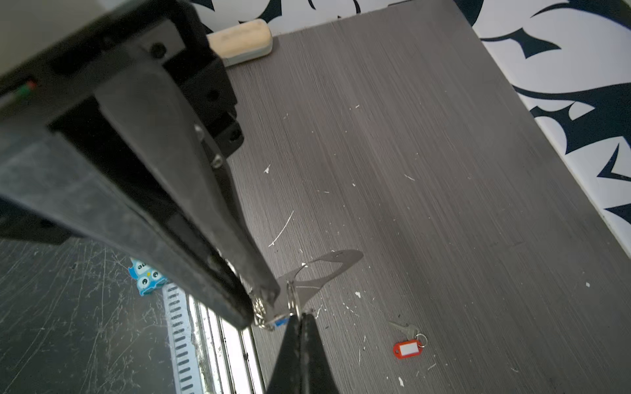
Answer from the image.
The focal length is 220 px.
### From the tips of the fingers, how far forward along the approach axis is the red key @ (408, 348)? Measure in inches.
6.2 inches

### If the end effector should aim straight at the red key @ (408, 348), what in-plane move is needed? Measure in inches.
7.1 inches right and 11.2 inches down

